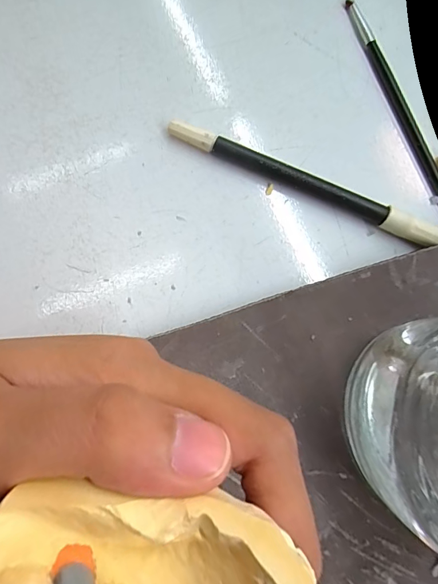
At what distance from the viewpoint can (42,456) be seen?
80 millimetres

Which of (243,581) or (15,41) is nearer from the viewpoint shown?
(243,581)

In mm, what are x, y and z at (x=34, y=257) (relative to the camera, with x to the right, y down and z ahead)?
(-84, -16, 161)

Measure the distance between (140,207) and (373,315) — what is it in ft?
0.37

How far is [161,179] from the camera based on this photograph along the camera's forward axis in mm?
172

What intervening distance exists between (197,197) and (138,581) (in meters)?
0.13

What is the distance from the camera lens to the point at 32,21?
174mm

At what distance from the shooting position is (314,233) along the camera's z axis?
178 mm

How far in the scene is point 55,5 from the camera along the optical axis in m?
0.17

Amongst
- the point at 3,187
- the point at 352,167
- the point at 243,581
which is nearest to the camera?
the point at 243,581

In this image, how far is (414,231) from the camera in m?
0.17

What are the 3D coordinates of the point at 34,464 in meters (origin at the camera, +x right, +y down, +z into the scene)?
(-0.038, 0.034, 0.081)

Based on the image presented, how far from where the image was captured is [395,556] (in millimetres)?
164

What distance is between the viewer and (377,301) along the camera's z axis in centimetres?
17.2

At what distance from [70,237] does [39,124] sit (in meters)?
0.06

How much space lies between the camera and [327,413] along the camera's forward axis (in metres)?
0.17

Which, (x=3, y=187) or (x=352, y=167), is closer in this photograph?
(x=3, y=187)

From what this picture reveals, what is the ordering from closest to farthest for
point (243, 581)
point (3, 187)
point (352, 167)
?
point (243, 581) < point (3, 187) < point (352, 167)

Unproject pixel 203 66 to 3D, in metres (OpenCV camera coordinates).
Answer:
(-0.008, -0.122, 0.180)

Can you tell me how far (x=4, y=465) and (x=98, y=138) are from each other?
14.4cm

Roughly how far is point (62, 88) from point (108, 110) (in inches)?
1.10

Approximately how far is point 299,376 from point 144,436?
9.7 centimetres

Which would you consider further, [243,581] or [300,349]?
[300,349]
